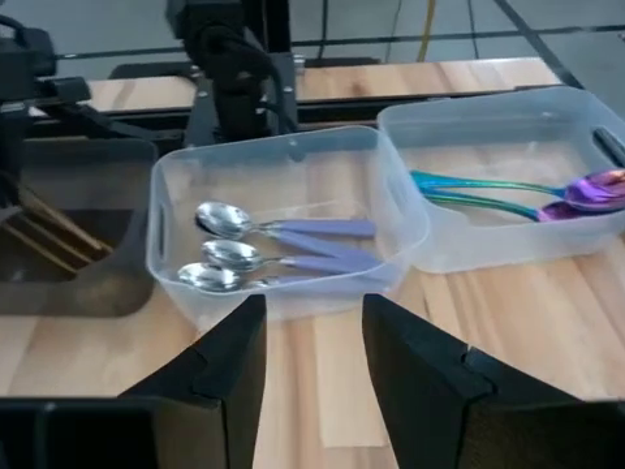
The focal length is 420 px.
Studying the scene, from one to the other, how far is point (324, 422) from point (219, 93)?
1.043 feet

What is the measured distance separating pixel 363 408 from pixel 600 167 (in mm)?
317

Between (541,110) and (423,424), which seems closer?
(423,424)

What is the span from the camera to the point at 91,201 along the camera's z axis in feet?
1.36

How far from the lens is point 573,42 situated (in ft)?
7.74

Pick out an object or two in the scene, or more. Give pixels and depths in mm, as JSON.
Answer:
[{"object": "iridescent purple spoons", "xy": [615, 185], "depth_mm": 345}]

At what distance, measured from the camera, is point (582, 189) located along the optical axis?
0.36 m

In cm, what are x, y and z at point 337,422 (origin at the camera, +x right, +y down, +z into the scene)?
(1.7, 12.8, 28.6)

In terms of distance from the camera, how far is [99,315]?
33.2 centimetres

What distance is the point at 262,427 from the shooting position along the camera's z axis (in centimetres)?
28.2

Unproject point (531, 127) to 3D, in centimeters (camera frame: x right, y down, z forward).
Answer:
(22.3, -11.0, 44.4)

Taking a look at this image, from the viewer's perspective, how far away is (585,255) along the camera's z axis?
37.7cm

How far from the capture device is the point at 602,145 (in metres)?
0.40

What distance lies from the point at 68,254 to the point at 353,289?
0.841ft

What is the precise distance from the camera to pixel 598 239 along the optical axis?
1.180ft

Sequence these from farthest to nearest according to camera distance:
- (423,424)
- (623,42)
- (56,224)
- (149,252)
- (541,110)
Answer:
(623,42), (541,110), (56,224), (149,252), (423,424)

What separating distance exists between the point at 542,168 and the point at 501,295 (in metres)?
0.17

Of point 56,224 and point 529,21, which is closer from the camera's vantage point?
point 56,224
